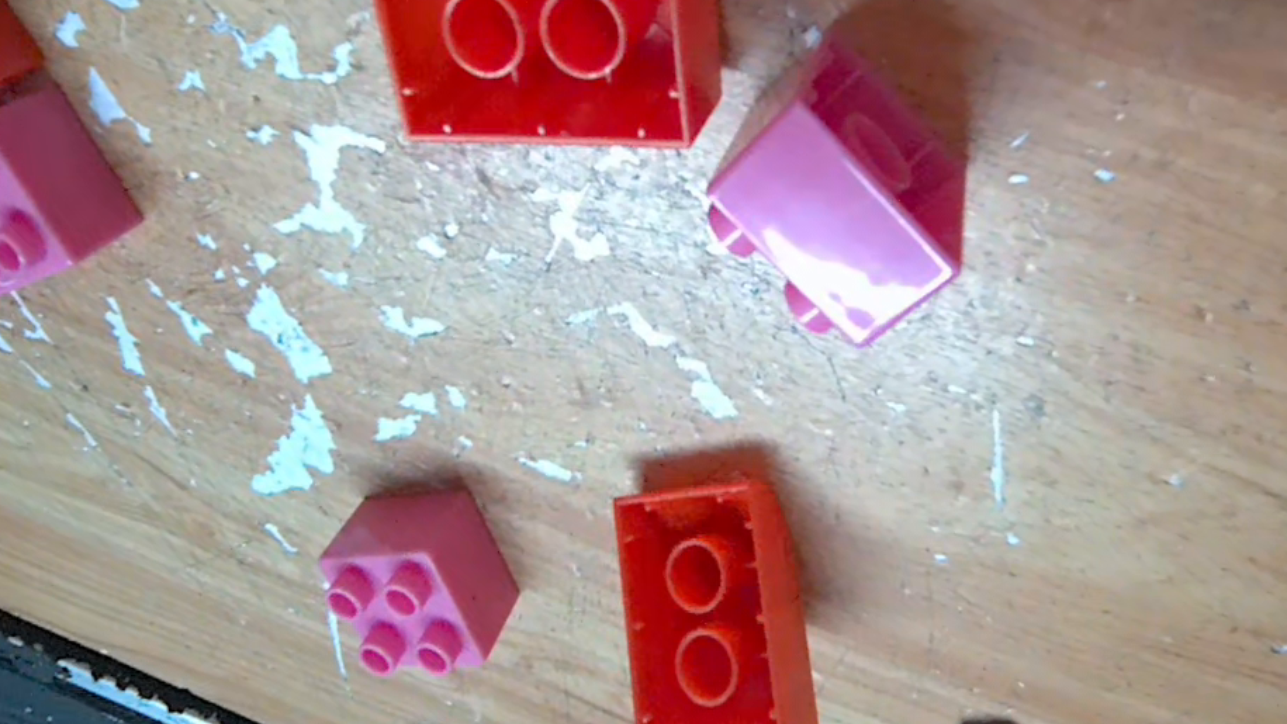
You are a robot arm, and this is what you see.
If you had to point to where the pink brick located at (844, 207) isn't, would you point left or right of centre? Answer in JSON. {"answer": "left"}
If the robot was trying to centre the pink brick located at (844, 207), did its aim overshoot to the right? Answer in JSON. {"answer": "no"}
